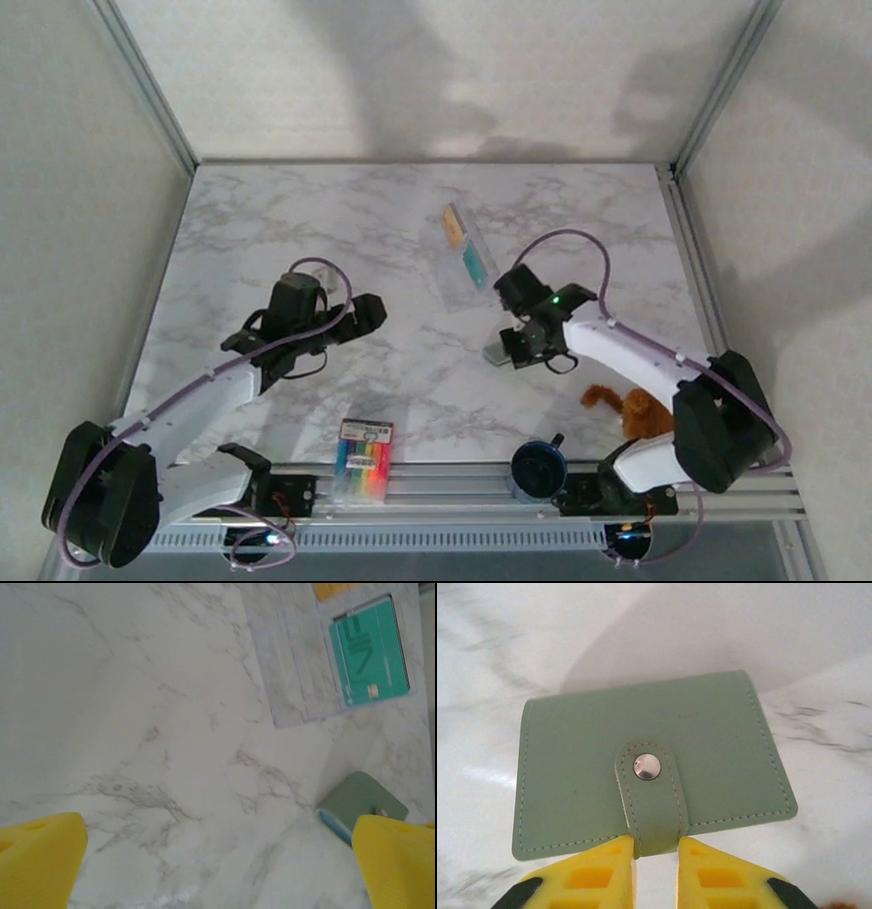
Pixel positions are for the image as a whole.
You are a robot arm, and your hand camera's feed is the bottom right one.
[INFO] axial distance tip to the wallet located at (654, 753) (millimeters): 25
[INFO] fingertip line-up move for the wallet located at (654, 753) (millimeters): left: 1 and up: 26
